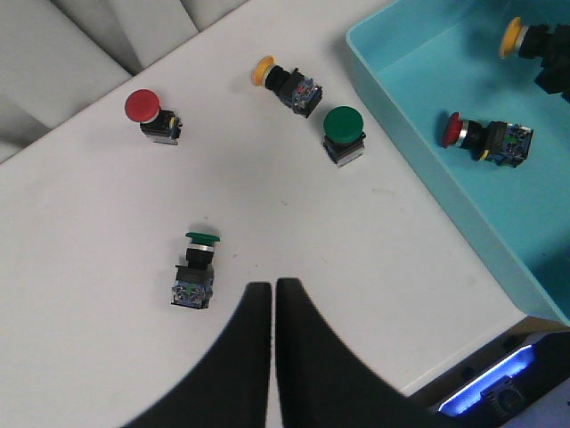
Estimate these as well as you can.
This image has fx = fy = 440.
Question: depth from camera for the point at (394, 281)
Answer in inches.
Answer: About 17.5 in from the camera.

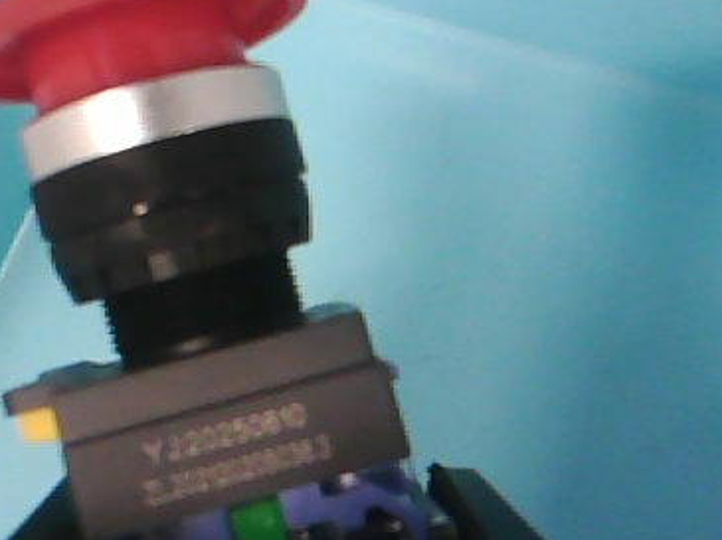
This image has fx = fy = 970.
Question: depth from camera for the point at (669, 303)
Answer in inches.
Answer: About 10.0 in from the camera.

